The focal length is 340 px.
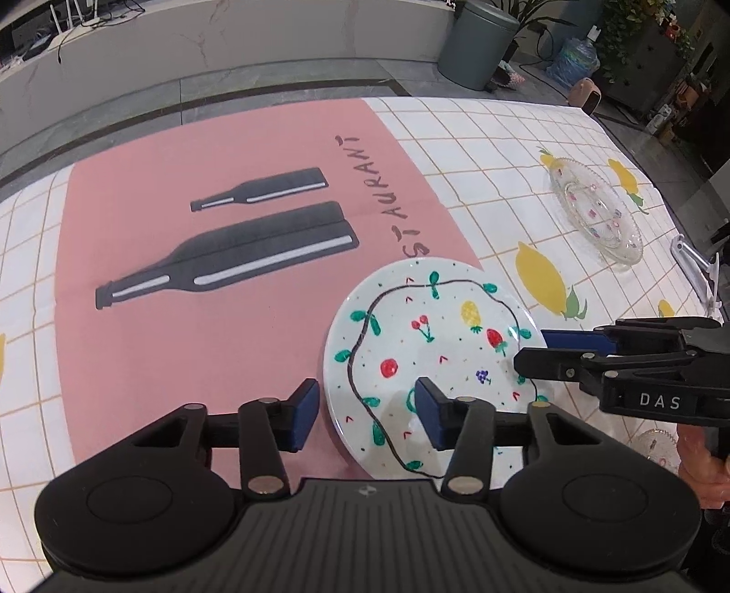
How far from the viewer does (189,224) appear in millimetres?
200

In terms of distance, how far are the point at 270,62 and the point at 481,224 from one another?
120.2cm

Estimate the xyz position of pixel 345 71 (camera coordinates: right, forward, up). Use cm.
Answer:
(-7.6, 105.7, 86.8)

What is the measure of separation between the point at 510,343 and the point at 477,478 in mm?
161

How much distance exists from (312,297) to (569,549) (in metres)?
0.18

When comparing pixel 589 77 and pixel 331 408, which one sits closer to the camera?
pixel 331 408

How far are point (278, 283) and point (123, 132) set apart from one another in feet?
3.25

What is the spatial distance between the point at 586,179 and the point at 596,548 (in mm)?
429

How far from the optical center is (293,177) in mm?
235

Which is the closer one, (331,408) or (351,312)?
(331,408)

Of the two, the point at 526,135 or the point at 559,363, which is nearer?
the point at 559,363

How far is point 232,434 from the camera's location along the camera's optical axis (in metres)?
0.09

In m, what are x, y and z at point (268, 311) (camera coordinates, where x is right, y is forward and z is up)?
(-0.055, 0.188, -0.004)

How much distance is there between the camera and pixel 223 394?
0.533 feet

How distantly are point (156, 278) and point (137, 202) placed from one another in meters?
0.07

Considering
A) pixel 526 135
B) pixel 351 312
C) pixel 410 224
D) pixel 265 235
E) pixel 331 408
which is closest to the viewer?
pixel 331 408

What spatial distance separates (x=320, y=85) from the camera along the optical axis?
977 millimetres

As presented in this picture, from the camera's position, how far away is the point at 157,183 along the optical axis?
0.21 meters

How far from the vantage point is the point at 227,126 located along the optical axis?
0.814 feet

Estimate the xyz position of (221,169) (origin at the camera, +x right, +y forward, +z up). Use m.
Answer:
(-0.108, 0.225, 0.101)

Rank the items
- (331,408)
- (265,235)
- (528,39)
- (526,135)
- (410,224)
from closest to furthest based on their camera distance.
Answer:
1. (331,408)
2. (265,235)
3. (410,224)
4. (526,135)
5. (528,39)

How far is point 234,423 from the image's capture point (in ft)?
0.30

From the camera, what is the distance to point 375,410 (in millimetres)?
170
